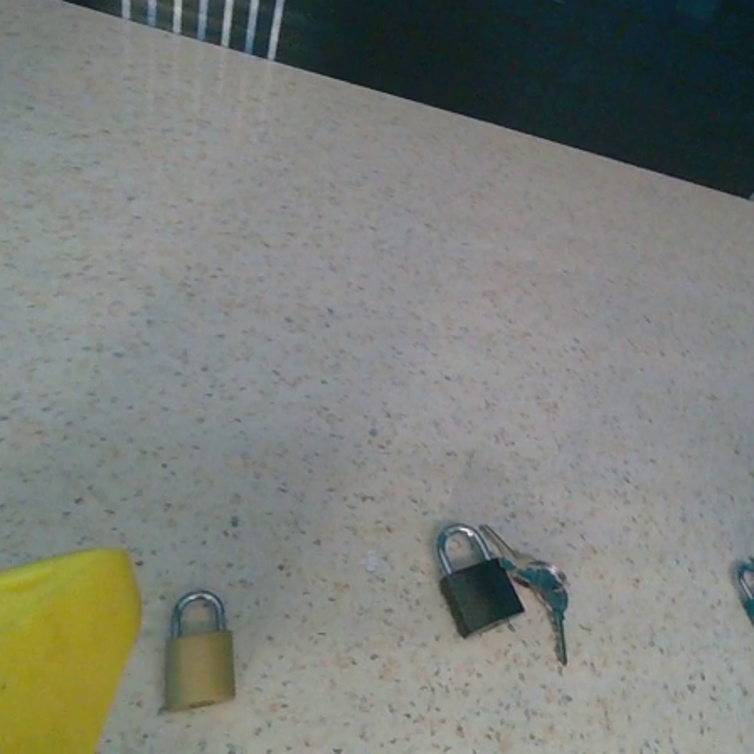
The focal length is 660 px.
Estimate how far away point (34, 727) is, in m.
0.074
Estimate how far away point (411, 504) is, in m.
0.329
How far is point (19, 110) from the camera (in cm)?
40.5
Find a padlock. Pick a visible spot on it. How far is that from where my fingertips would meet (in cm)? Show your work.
Where the fingertips would meet: at (459, 589), depth ≈ 9.3 cm
Padlock: at (199, 657), depth ≈ 24.5 cm
Ahead = object depth - fingertip depth = 24.5 - 9.3 = 15.2 cm
Right of the fingertips ≈ -9.6 cm
Down from the fingertips ≈ 8.2 cm
Straight-line distance = √(ahead² + right² + down²) = √(15.2² + (-9.6)² + 8.2²) = 19.8 cm
